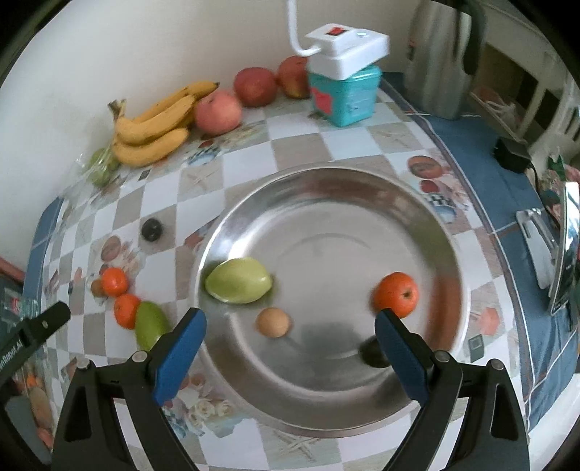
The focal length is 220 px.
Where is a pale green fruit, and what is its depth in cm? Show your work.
Location: (238, 280)
Endpoints: (233, 259), (242, 304)
Span in the image = sqrt((242 - 233)^2 + (304 - 259)^2) = 46 px
Real span: about 3.8 cm
Distance from the camera = focal length * real span / span in the image = 220 * 3.8 / 46 = 18.2 cm
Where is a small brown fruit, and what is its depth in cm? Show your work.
Location: (274, 322)
Endpoints: (260, 312), (286, 334)
Span in the image = sqrt((286 - 260)^2 + (334 - 312)^2) = 34 px
Real span: about 2.7 cm
Distance from the camera = focal length * real span / span in the image = 220 * 2.7 / 34 = 17.5 cm
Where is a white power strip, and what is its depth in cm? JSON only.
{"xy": [344, 73], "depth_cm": 17.8}
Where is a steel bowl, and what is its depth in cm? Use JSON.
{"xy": [428, 214], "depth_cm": 17.1}
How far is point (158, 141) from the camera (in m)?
0.277
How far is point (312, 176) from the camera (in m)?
0.207
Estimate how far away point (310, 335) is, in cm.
17.7
